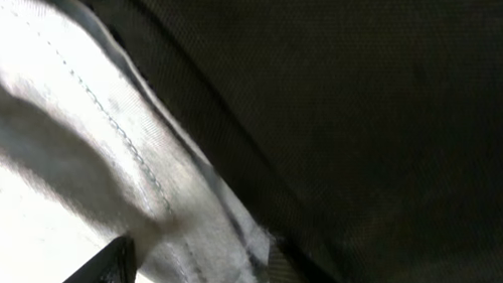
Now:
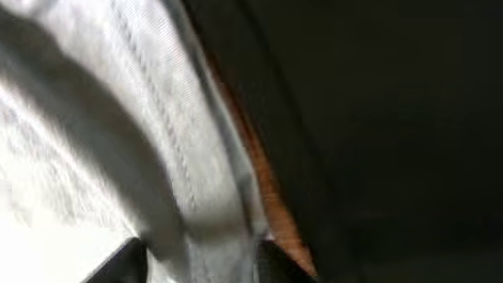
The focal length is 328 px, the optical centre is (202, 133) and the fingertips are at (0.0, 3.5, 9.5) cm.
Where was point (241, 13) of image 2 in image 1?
[164, 38]
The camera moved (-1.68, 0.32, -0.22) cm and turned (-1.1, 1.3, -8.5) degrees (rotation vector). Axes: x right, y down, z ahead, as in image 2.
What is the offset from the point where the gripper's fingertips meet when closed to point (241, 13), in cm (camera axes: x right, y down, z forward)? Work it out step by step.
Match in image 1: (164, 38)
Lens distortion: small
With the camera's turn undone = (164, 38) rotated by (1.1, -1.3, 8.5) degrees = (171, 26)
Shift in x = 171 - 241 = -70 px
Pixels from centre = 171 - 202 = -31 px
Depth = (focal length · move right - pixels from centre · move ahead) / shift = (328 · (-1.68) - (-31) · (-0.22)) / (-70) = (-551.04 - 6.82) / (-70) = -557.86 / (-70) = 8.0 cm
Right of the camera = (x - centre x) · depth / focal length = (241 - 202) · 8.0 / 328 = 1.0 cm
Down from the camera = (y - centre y) · depth / focal length = (13 - 133) · 8.0 / 328 = -2.9 cm
Offset = (right, down, depth) - fingertips = (1.0, -2.9, 8.0) - (0.0, 3.5, 9.5) = (1.0, -6.4, -1.5) cm
Between the fingers? no
